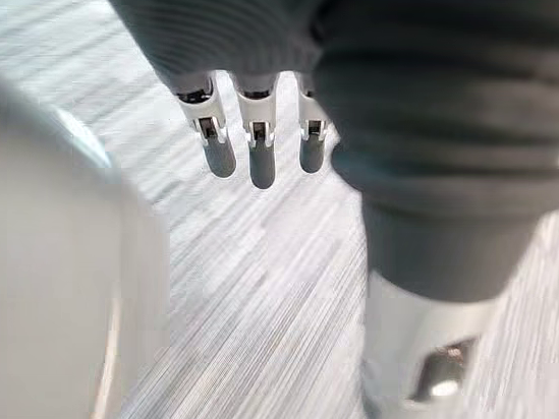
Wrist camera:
Query: I need to know: is the spot at pixel 499,3 over 17 mm from the camera?
Result: Yes
Query: Which is farther out, the spot at pixel 183,65 or the spot at pixel 284,412? Tell me briefly.
Result: It would be the spot at pixel 284,412.
Query: What's the 3D distance the spot at pixel 153,177 to the spot at pixel 183,65? Tell me briefly.
Result: About 522 mm, straight-line.
Query: whether the spot at pixel 151,136 is farther from the viewer than the spot at pixel 289,205
Result: No
Query: Compute the depth of the spot at pixel 142,44 in camera coordinates. Tell me briefly.
Result: 62 mm.
Query: distance camera the spot at pixel 153,177
Tell me briefly.
Result: It's 547 mm away.
